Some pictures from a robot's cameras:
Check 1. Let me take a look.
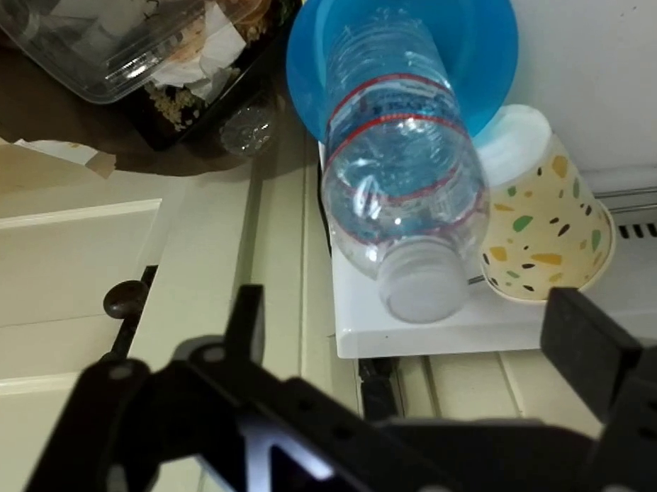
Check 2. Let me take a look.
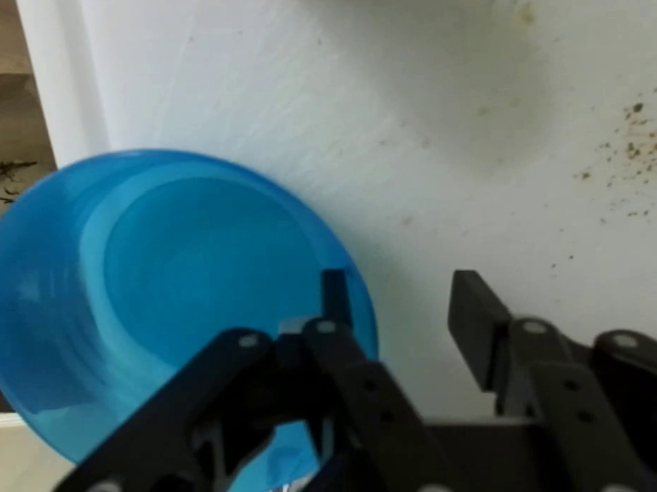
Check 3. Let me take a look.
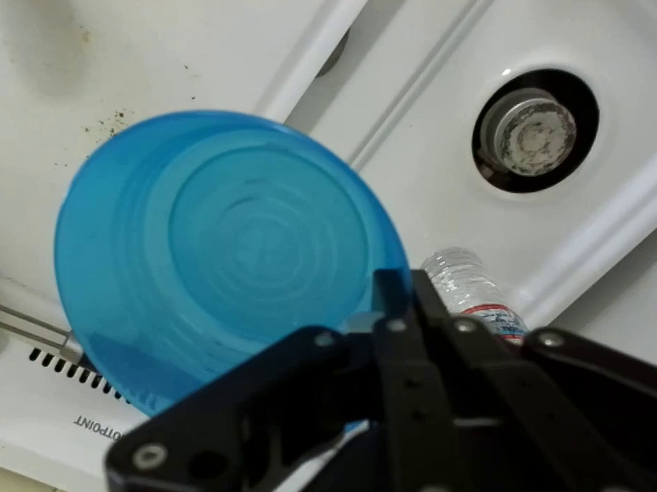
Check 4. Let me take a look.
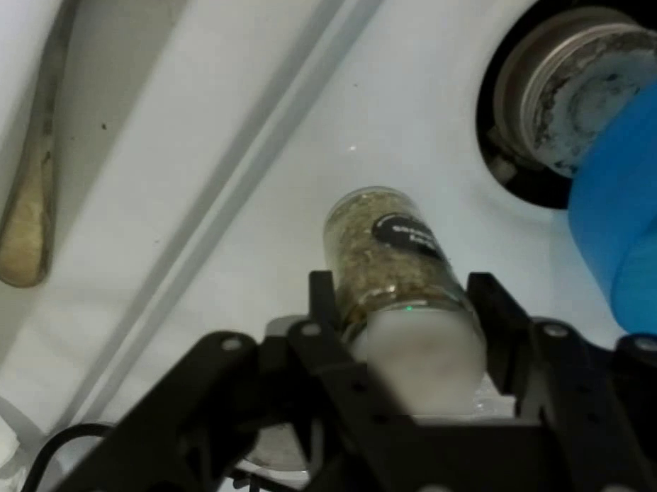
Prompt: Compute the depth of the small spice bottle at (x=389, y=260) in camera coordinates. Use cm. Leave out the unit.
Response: 16

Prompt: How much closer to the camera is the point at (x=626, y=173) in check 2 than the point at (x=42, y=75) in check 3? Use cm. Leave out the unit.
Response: 13

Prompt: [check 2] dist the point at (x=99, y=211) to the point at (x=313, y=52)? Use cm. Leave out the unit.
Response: 9

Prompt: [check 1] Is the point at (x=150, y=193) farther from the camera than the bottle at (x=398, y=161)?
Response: Yes.

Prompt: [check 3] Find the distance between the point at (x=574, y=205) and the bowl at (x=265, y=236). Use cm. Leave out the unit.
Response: 37

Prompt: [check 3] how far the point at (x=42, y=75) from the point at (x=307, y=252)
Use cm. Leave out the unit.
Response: 24

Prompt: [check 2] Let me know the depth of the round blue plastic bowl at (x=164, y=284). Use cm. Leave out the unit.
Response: 20

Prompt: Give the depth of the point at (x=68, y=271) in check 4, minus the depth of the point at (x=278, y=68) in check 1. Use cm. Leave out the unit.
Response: -28

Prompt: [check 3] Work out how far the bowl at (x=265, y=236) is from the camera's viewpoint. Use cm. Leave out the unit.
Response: 19

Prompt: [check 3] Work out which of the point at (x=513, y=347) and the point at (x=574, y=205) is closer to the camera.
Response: point at (x=513, y=347)

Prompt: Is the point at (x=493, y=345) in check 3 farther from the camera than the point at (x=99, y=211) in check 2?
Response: No.

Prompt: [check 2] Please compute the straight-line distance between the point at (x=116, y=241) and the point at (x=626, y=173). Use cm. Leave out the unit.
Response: 18

